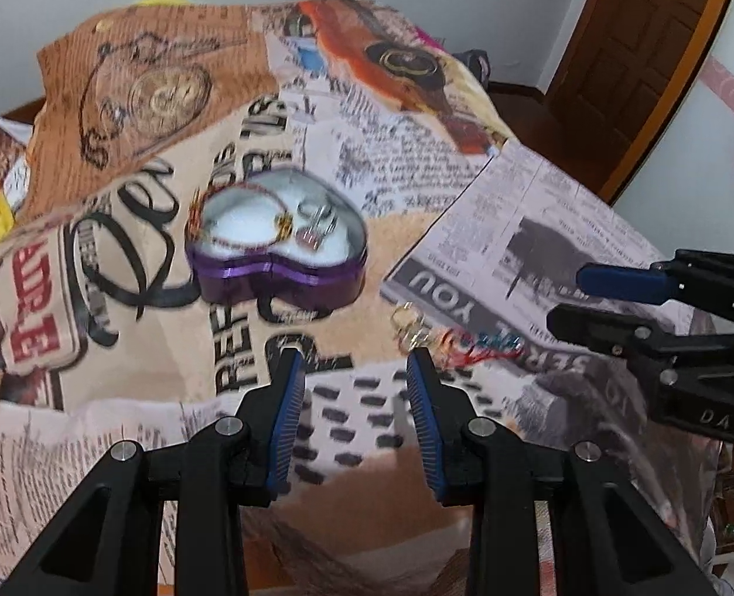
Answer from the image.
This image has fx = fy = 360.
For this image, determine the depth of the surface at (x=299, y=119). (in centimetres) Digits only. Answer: 30.1
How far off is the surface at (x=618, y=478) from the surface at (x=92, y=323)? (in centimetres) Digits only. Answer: 26.2
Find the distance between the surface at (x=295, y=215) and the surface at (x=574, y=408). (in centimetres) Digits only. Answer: 19.3
